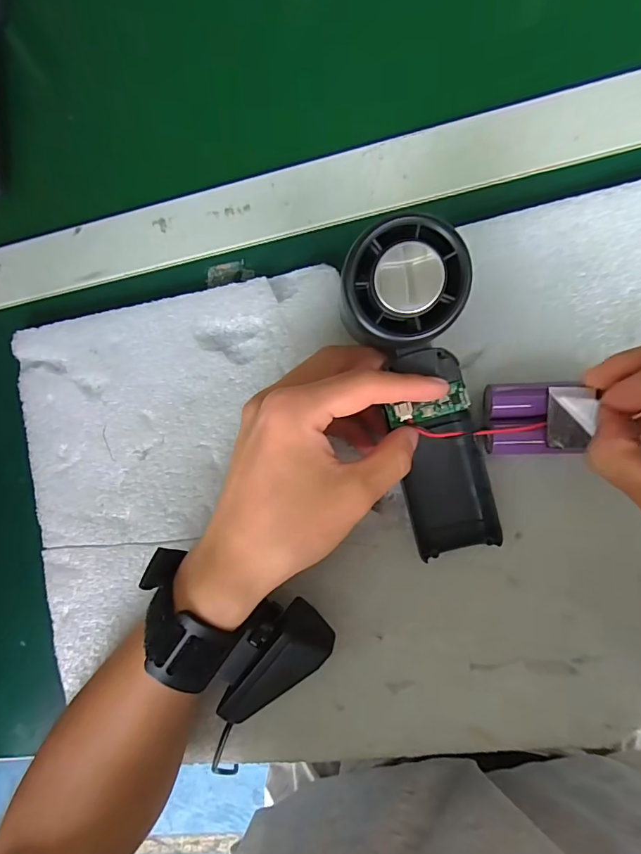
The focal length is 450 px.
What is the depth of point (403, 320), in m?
0.208
